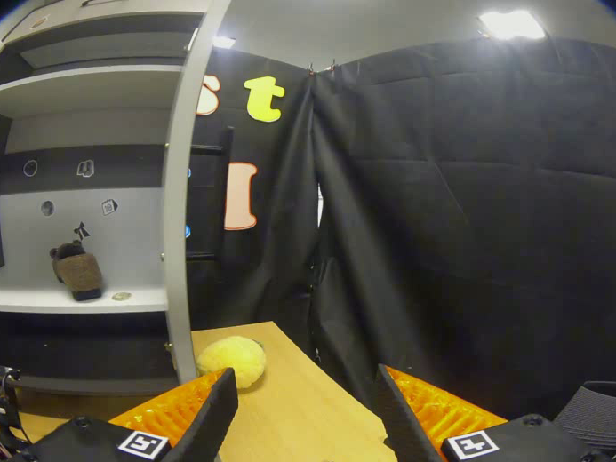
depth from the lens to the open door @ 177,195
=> about 18.1 cm
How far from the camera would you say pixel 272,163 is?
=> about 124.0 cm
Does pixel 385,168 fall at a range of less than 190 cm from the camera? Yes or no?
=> yes
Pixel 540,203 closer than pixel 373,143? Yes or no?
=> yes
